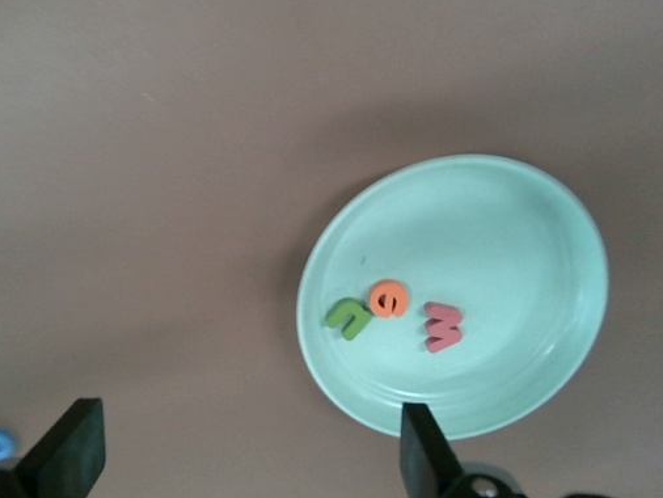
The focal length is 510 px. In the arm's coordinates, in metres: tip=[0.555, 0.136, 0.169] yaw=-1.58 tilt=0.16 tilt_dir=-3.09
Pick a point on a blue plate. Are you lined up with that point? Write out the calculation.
Blue plate: at (484, 236)
Spot straight below the gripper: (267, 246)
Offset right in the picture ~ 0.142 m
Offset up in the picture ~ 0.005 m
Picture right, in the arm's axes = (cos(yaw), sin(yaw)) = (cos(-1.58), sin(-1.58)) = (-0.009, -1.000)
Picture up, in the arm's axes = (-sin(yaw), cos(yaw)) = (1.000, -0.009)
Move = offset right * picture right + offset up * picture up = 0.142 * (-0.009, -1.000) + 0.005 * (1.000, -0.009) = (0.004, -0.142) m
Goal = tip + move = (0.555, 0.136) + (0.004, -0.142) = (0.559, -0.006) m
Length of the move = sqrt(0.004**2 + (-0.142)**2) = 0.142 m
Lined up (within 0.02 m)? 0.142 >= 0.02, so no
